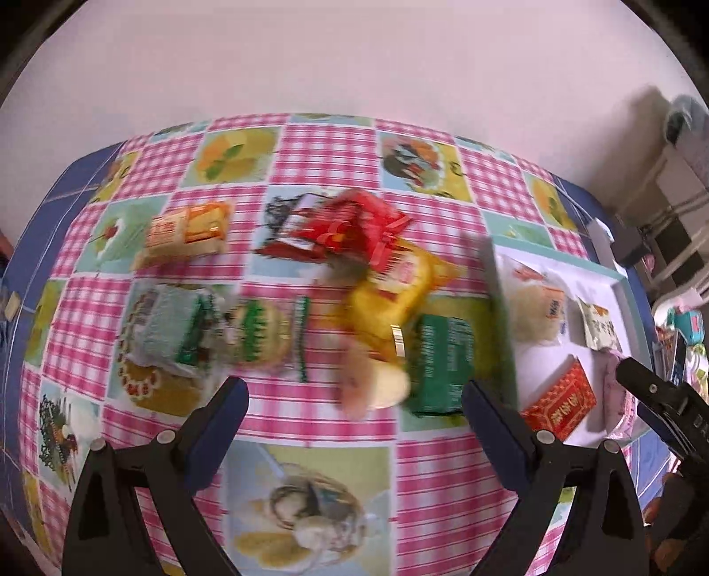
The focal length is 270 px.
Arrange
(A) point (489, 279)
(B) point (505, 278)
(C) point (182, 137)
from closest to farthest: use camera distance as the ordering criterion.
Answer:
(B) point (505, 278)
(A) point (489, 279)
(C) point (182, 137)

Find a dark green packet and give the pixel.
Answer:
(443, 359)

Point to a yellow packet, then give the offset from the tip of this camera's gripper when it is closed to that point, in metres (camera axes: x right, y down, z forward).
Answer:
[395, 297], offset (0.027, -0.039, 0.042)

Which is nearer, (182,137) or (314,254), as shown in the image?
(314,254)

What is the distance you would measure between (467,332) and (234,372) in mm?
174

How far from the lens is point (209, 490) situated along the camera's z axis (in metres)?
0.139

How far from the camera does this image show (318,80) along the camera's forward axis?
289mm

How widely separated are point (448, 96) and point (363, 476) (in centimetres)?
47.5

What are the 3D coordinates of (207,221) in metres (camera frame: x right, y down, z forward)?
(-0.124, -0.069, 0.199)

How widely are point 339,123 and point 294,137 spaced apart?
0.071 meters

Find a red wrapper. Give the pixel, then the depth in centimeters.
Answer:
[350, 231], 19.7 centimeters

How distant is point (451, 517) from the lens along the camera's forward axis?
0.148m

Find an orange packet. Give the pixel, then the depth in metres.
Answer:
(186, 231), 0.191 metres

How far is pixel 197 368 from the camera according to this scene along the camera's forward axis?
0.584 feet

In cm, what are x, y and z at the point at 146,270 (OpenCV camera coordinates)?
(-20.3, -3.3, 20.9)

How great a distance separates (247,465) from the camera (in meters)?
0.153

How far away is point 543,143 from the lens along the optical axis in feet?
1.131

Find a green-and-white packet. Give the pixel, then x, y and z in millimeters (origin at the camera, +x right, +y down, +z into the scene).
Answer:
(173,332), at (-129, 21, 163)

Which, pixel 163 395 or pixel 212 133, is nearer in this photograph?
pixel 163 395

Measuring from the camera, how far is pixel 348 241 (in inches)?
7.99

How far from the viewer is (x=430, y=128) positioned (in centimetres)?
35.6

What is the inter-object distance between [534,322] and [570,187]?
0.459m
